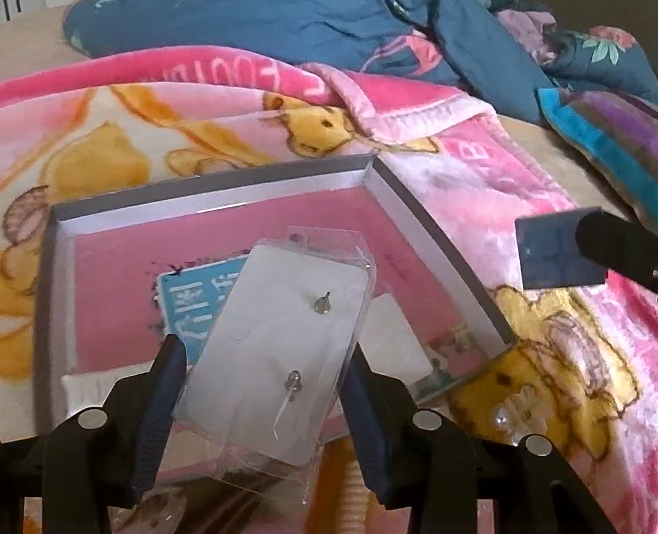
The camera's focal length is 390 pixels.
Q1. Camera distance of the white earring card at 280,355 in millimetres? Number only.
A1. 106

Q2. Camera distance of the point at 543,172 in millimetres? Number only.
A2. 498

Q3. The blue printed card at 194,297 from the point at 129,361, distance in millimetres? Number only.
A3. 67

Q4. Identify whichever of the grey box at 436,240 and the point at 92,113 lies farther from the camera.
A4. point at 92,113

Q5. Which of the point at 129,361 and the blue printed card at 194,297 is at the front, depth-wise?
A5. point at 129,361

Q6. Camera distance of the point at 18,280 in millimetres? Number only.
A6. 243

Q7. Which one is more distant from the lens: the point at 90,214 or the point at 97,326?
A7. point at 90,214

